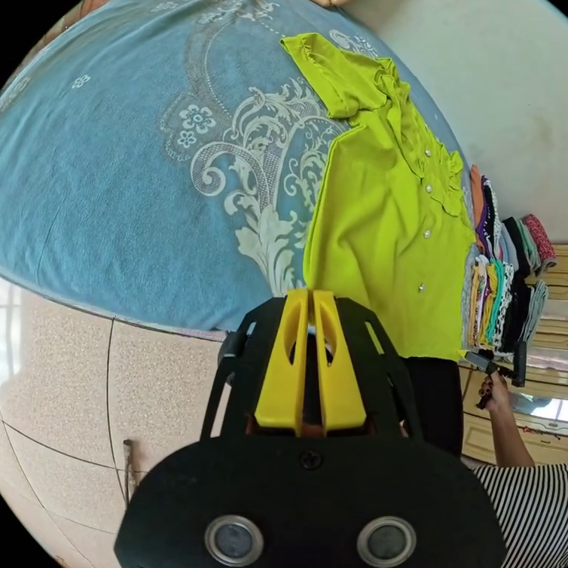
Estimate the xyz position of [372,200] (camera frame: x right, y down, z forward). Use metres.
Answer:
(0.156, -0.155, 0.347)

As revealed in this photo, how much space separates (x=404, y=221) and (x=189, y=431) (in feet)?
3.709

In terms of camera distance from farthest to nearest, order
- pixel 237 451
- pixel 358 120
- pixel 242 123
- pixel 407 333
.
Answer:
pixel 407 333
pixel 358 120
pixel 242 123
pixel 237 451

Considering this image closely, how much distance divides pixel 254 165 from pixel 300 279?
15.9cm

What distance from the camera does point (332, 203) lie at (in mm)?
294

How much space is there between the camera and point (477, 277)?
0.742 metres

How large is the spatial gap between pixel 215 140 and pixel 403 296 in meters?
0.435

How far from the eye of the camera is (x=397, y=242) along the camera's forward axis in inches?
15.10

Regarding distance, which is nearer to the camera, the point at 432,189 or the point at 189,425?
the point at 432,189

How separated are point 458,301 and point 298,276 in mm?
705

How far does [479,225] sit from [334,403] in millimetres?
1314

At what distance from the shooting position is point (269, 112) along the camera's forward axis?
0.257 m

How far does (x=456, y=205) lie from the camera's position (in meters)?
0.608

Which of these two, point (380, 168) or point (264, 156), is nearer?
point (264, 156)

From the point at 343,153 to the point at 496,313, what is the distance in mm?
989

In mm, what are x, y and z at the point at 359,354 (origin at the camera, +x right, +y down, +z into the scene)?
(30, 28, 78)

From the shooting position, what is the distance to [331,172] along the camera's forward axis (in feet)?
0.981

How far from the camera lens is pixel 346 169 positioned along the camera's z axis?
319 millimetres

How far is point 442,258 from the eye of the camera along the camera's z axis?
1.733 feet

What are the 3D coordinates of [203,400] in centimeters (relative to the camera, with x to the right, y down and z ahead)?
(-37.4, 50.4, 82.1)

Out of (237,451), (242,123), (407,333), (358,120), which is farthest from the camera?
(407,333)

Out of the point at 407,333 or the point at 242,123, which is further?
the point at 407,333

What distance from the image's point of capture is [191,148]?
0.209 meters
